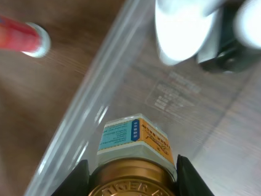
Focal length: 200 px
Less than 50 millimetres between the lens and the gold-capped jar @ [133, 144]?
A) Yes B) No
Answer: B
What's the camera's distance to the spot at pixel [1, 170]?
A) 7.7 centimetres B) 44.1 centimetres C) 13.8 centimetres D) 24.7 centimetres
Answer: D
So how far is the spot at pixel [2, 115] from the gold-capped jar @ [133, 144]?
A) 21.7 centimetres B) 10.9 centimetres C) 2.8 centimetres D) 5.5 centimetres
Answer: A
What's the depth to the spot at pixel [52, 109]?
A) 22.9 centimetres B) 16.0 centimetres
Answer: A
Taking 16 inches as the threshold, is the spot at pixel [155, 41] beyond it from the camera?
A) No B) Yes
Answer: A
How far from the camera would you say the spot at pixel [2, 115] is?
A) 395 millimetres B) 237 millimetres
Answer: B
